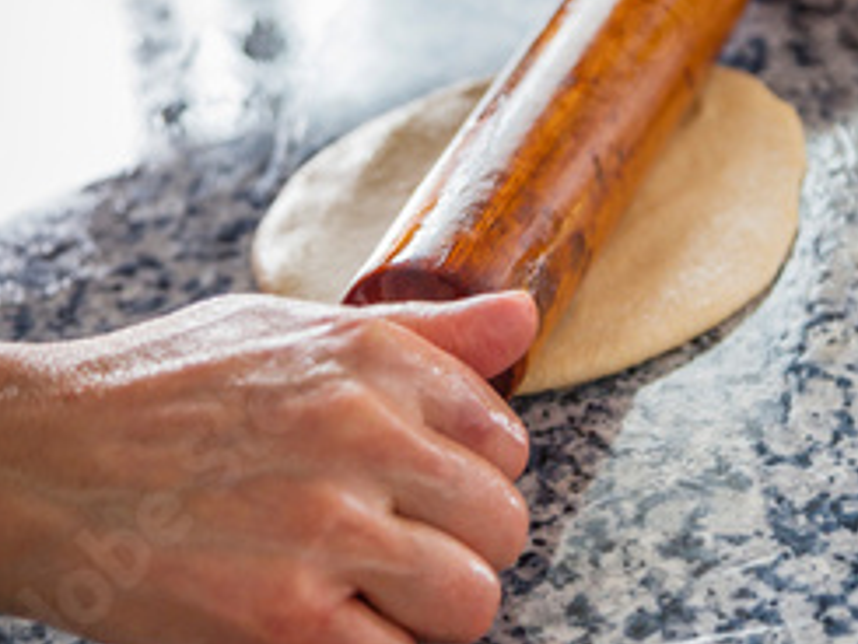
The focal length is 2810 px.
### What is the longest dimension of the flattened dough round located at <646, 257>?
around 7.2 inches

